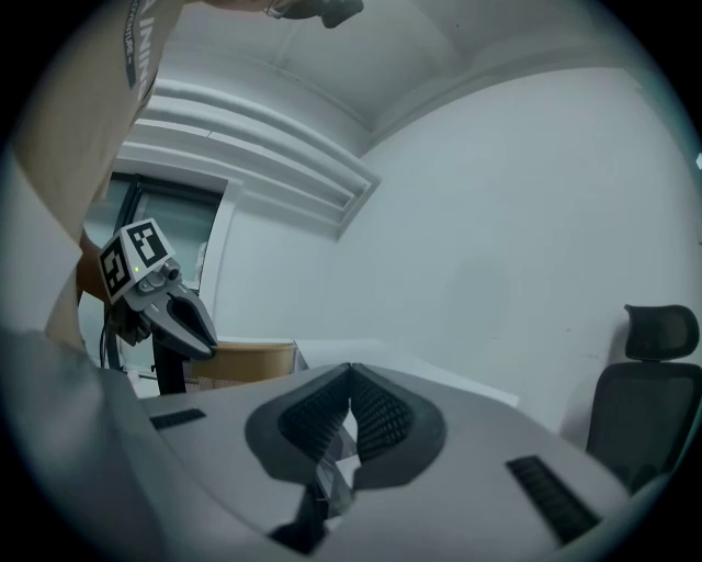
the point at (246, 202) distance from viewpoint = 106.1 cm
the point at (241, 229) distance from viewpoint = 105.3 cm
the point at (258, 253) distance from viewpoint = 112.5 cm
